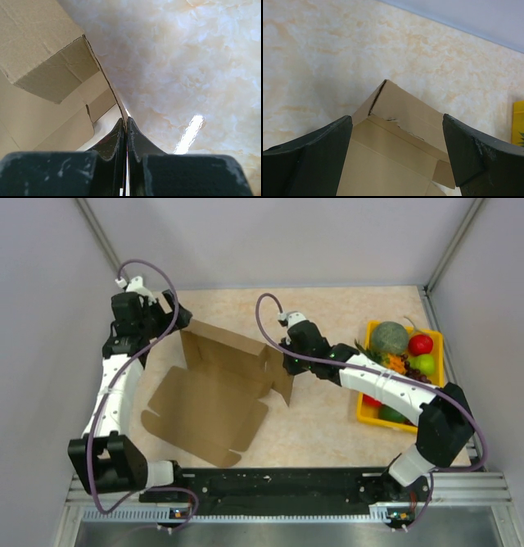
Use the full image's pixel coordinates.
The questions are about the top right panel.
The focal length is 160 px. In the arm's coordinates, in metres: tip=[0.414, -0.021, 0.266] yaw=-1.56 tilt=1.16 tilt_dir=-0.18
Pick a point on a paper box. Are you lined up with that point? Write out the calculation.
Paper box: at (397, 151)
Spot straight below the gripper: (355, 130)
Offset right in the picture ≈ 0.106 m
Offset up in the picture ≈ -0.049 m
Picture right, in the arm's axes = (cos(yaw), sin(yaw)) = (cos(-1.56), sin(-1.56)) = (0.011, -1.000)
Picture up, in the arm's axes = (-sin(yaw), cos(yaw)) = (1.000, 0.011)
Move = offset right × picture right + offset up × picture up = 0.106 × (0.011, -1.000) + (-0.049) × (1.000, 0.011) = (-0.048, -0.107) m
Target = tip + move = (0.414, -0.021) + (-0.048, -0.107) = (0.366, -0.128) m
Distance to move = √((-0.048)² + (-0.107)²) = 0.117 m
Lined up (within 0.02 m)? 0.117 ≥ 0.02, so no
